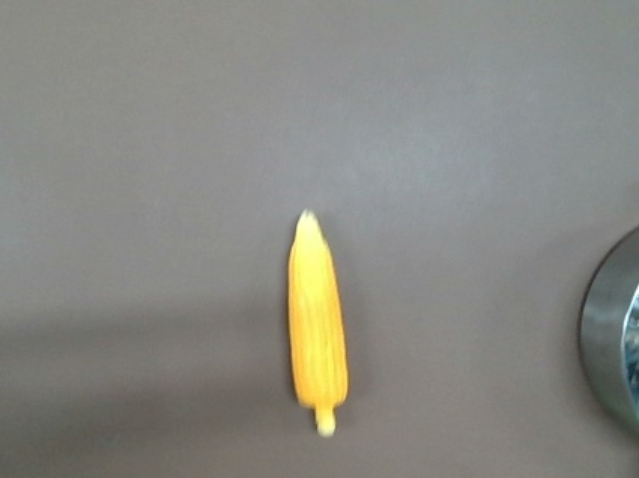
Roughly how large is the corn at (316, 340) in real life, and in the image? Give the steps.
Real size ≈ 21.4 cm
Opposite edges: (305, 212), (326, 437)
Size in the image = √((326 - 305)² + (437 - 212)²) = 226 px
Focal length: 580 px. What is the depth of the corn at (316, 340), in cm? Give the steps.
Distance = focal length · real size / size in the image = 580 · 21.4 / 226 = 54.9 cm
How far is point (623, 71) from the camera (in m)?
0.528
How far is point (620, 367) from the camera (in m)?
0.504
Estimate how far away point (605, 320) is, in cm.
52.2
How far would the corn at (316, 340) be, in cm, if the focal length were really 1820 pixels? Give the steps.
Distance = focal length · real size / size in the image = 1820 · 21.4 / 226 = 172.3 cm
